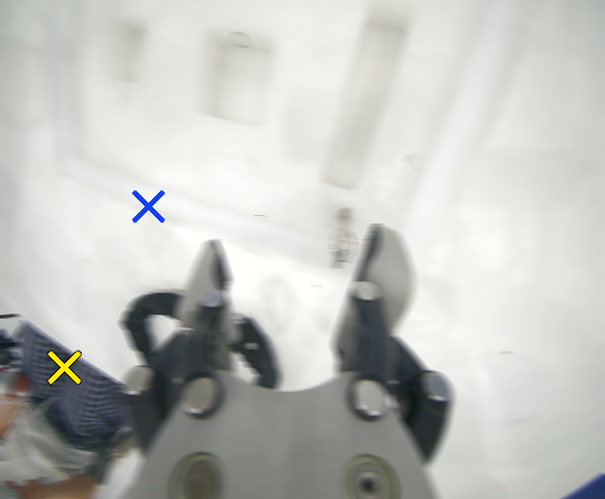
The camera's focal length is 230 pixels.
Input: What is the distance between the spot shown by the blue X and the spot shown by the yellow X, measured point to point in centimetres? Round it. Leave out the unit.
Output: 78
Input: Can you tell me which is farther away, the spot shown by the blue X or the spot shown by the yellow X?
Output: spot shown by the yellow X
